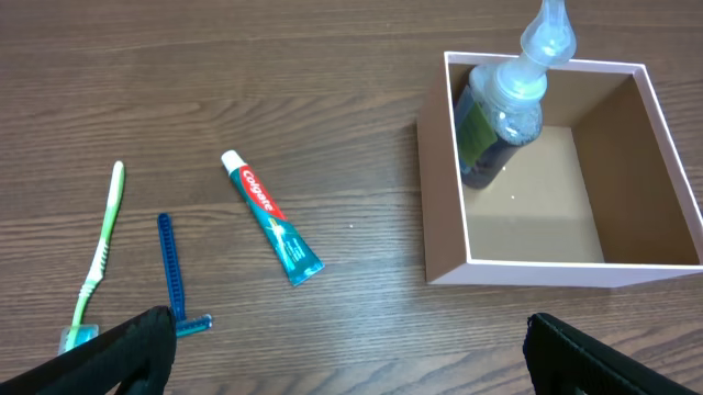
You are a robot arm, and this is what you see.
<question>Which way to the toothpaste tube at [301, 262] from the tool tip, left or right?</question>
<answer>left</answer>
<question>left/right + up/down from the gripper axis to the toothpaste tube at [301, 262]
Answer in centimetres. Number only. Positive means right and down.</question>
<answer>[-4.6, 12.1]</answer>
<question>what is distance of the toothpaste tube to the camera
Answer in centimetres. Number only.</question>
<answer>32.1</answer>
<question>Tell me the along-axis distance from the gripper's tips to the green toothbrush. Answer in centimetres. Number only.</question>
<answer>18.0</answer>
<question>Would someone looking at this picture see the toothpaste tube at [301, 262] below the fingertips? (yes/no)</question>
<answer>No</answer>
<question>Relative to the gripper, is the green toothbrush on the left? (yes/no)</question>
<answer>Yes</answer>
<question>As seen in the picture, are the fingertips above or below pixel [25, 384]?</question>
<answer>Above</answer>
